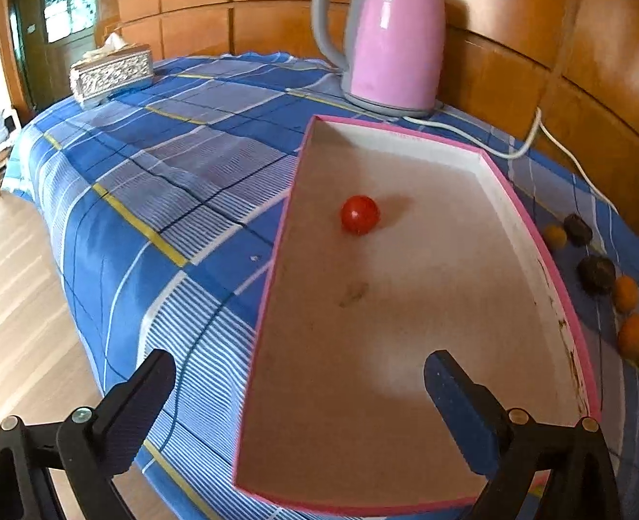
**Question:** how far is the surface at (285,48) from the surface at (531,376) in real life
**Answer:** I'd say 765 mm.

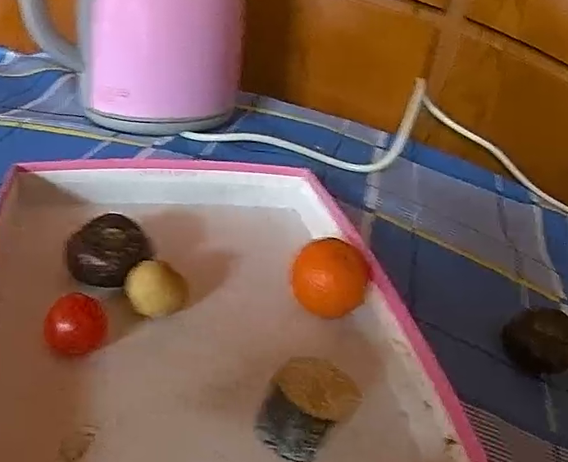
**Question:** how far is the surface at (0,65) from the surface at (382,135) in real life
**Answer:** I'd say 496 mm.

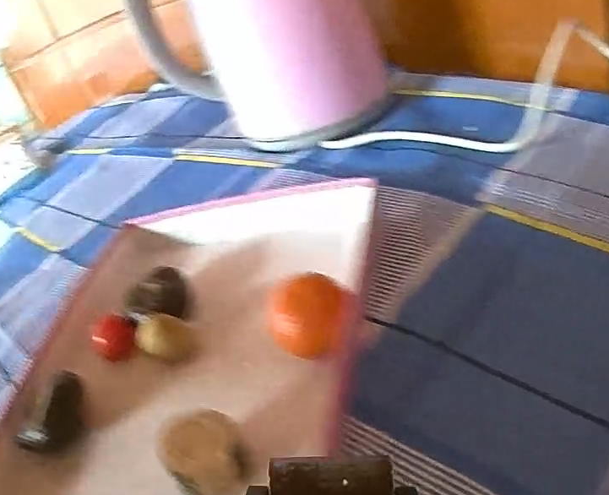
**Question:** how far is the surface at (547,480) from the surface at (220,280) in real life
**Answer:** I'd say 219 mm.

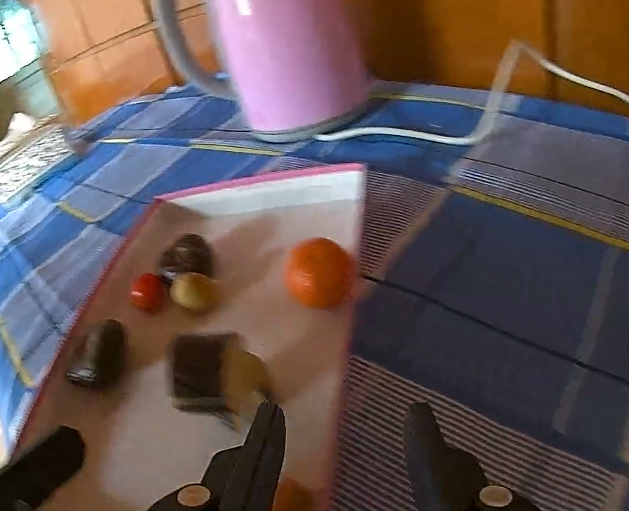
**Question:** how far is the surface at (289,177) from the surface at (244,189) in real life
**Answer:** I'd say 40 mm.

